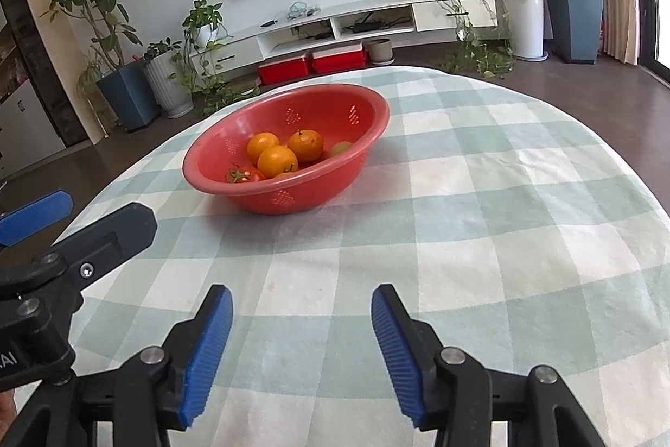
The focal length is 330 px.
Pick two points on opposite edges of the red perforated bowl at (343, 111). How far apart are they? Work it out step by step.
True size ≈ 16.5 cm
Opposite edges: (191, 185), (388, 119)
Size in pixels = √((388 - 191)² + (185 - 119)²) = 208 px
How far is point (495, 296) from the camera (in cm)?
16.8
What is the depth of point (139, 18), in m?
2.103
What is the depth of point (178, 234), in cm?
30.7
